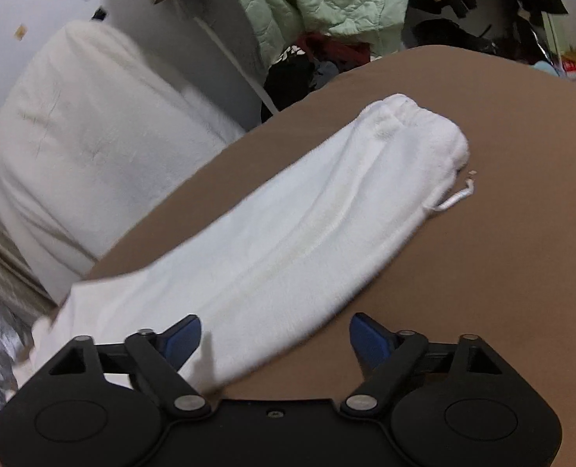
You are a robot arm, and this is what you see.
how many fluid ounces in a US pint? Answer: 16 fluid ounces
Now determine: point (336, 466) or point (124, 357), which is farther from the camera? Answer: point (124, 357)
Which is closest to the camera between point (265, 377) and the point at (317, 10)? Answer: point (265, 377)
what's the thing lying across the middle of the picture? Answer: It's a piece of white fabric that looks like a sleeve.
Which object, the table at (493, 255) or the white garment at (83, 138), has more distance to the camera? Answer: white garment
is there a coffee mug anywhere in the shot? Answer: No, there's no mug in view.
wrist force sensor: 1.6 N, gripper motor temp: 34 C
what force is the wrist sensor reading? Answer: 1.6 N
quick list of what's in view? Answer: brown surface, white fabric, pile of cloth items, black gripper fingers
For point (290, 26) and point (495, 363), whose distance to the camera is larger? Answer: point (290, 26)
